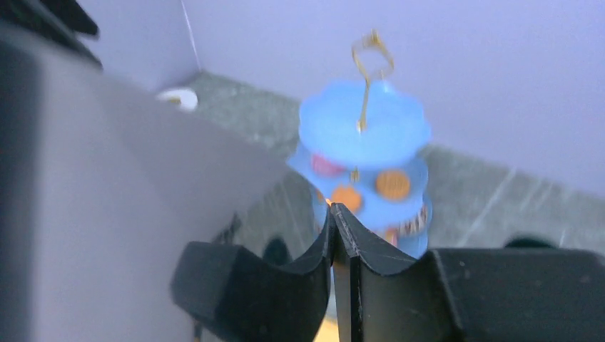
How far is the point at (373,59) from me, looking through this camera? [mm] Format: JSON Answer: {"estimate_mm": 588}
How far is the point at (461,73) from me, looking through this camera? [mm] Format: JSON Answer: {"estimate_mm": 523}
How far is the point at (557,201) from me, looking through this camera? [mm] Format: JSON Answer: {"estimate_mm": 533}
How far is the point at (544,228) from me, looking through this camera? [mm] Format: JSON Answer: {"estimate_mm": 501}
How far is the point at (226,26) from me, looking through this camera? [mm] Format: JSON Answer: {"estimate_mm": 719}
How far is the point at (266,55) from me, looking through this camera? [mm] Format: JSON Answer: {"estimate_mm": 715}
